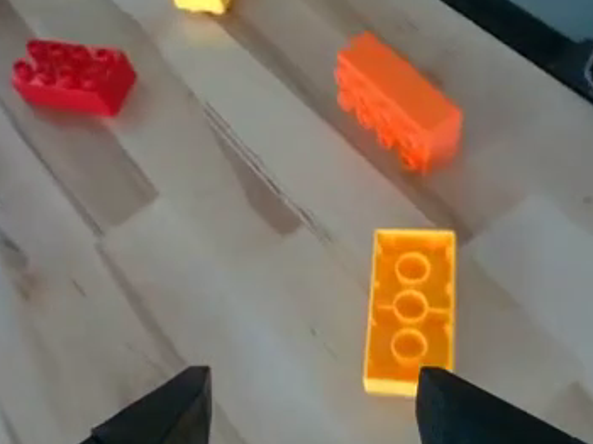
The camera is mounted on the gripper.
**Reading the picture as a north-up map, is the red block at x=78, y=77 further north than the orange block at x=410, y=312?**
Yes.

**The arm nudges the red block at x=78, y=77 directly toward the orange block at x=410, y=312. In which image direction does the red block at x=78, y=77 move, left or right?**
Right.

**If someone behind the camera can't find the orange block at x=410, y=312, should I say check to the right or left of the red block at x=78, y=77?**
Right.

